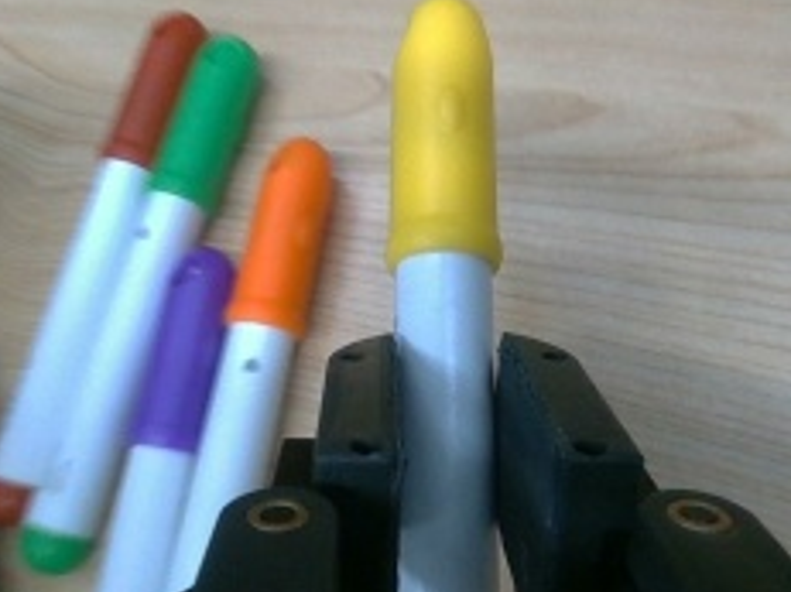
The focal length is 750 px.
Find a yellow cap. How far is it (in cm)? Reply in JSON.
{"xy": [440, 189], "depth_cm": 10.9}
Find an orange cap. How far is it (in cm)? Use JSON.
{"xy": [296, 200], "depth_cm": 16.5}
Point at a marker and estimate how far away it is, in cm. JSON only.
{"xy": [29, 439], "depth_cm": 16.7}
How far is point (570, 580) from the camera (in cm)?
7.7
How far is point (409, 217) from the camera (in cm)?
11.1
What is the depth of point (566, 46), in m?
0.175
